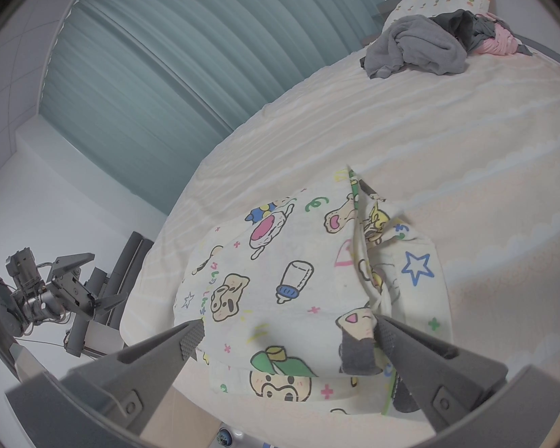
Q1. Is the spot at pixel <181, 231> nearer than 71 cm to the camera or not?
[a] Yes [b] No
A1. [a] Yes

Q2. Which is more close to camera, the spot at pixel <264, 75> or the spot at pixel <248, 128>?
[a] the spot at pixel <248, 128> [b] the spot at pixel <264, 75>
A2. [a] the spot at pixel <248, 128>

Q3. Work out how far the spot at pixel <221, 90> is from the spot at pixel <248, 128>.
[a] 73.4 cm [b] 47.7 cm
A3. [a] 73.4 cm

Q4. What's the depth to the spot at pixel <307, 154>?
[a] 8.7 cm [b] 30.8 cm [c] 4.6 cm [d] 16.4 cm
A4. [b] 30.8 cm

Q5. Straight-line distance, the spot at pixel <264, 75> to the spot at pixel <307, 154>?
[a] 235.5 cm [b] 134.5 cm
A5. [b] 134.5 cm

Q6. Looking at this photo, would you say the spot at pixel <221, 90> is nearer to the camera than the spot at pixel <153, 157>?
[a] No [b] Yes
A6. [b] Yes

